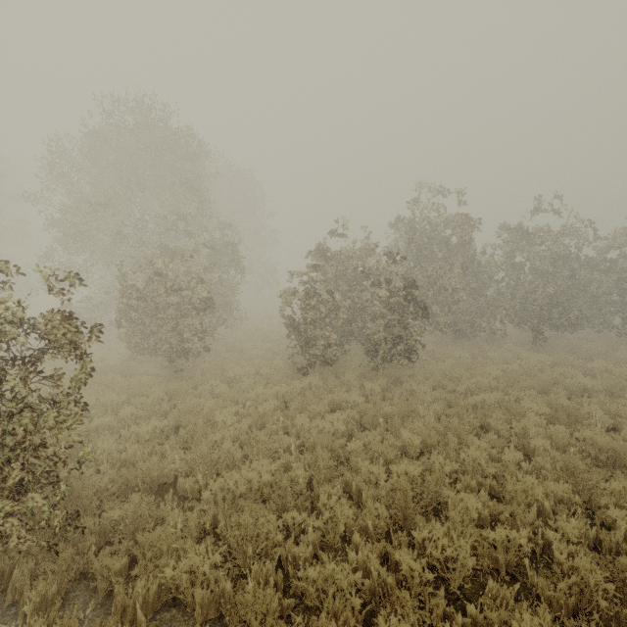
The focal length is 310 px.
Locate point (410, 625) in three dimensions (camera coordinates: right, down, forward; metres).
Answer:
(0.96, 3.07, 3.08)

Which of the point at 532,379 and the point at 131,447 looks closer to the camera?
the point at 131,447

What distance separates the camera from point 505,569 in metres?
4.05

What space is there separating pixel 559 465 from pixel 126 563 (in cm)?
707

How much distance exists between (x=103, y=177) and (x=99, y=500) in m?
16.5

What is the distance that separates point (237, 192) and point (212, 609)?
1232 inches

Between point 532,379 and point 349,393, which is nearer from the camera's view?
point 349,393

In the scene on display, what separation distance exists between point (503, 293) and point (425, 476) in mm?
12752

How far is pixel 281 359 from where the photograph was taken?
1342 cm

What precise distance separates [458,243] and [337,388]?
10320 millimetres

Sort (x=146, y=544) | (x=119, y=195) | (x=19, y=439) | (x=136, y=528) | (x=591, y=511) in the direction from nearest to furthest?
1. (x=19, y=439)
2. (x=146, y=544)
3. (x=136, y=528)
4. (x=591, y=511)
5. (x=119, y=195)

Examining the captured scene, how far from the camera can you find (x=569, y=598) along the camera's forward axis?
11.6 feet

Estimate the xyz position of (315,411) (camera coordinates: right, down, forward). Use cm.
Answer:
(6, 258, 822)

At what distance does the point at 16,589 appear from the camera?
12.2 ft

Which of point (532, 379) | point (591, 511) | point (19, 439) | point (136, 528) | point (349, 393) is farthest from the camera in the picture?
point (532, 379)

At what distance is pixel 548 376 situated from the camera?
10109 mm

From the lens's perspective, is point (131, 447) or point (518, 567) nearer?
point (518, 567)

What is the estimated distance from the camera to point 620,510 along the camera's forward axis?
16.8ft

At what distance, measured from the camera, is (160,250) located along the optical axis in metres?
13.3

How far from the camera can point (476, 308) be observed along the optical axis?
1605 cm

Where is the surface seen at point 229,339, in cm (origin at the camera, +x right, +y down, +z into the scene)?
(-440, 136, 1647)

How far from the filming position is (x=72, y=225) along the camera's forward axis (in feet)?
45.8
